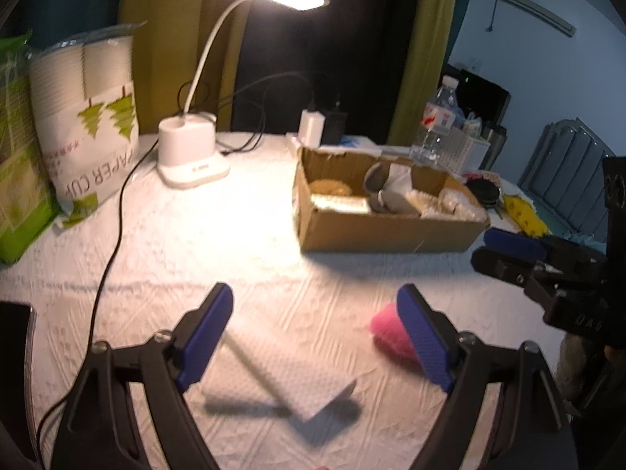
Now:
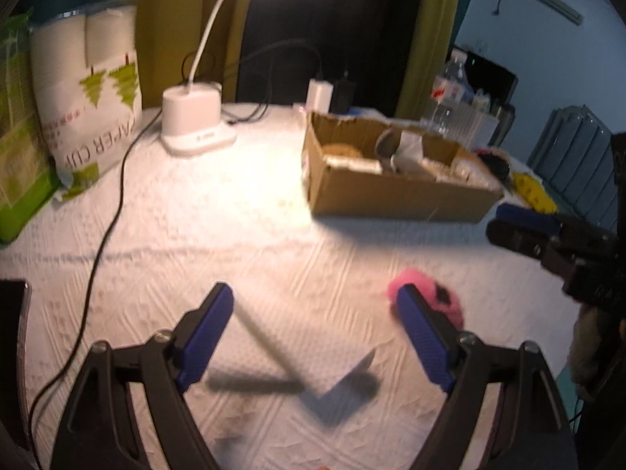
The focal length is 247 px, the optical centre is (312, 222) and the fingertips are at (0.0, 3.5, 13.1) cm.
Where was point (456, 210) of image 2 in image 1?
[443, 240]
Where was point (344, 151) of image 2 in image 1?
[333, 188]
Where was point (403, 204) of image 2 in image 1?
[389, 239]
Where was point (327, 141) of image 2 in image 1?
[317, 177]
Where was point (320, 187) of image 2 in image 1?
[308, 225]
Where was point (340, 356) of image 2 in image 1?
[323, 386]
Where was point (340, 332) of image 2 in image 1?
[324, 364]
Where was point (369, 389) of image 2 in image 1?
[352, 414]
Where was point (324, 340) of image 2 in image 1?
[309, 371]
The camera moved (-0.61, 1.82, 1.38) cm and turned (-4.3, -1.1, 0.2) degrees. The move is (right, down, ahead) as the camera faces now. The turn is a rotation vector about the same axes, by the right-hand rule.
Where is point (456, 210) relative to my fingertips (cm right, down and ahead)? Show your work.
Same point in image 1: (443, 240)
Lens distortion: too large to triangulate
Depth by eye ≈ 26.8 cm
Right of the camera ≈ 17.9 cm
Down from the camera ≈ -1.6 cm
From the fingertips = (right, down, depth) - fingertips = (17.9, -1.6, 26.8) - (0.0, 3.5, 13.1) = (17.9, -5.1, 13.7) cm
Between the fingers? no
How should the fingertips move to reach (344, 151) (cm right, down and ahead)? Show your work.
Same point in image 1: (333, 188)
Lens distortion: too large to triangulate
Depth by eye ≈ 25.9 cm
Right of the camera ≈ 3.5 cm
Down from the camera ≈ -7.7 cm
From the fingertips = (right, down, depth) - fingertips = (3.5, -7.7, 25.9) - (0.0, 3.5, 13.1) = (3.5, -11.2, 12.8) cm
Between the fingers? no
